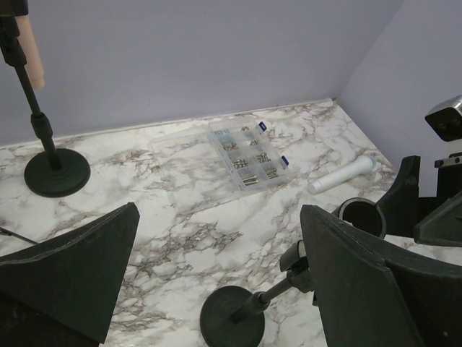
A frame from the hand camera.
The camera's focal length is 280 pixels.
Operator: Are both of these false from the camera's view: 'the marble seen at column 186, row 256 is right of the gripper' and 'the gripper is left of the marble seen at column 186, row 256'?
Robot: yes
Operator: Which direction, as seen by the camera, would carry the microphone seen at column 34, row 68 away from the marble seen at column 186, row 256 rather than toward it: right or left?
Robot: left
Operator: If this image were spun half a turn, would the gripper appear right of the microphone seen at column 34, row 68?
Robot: no
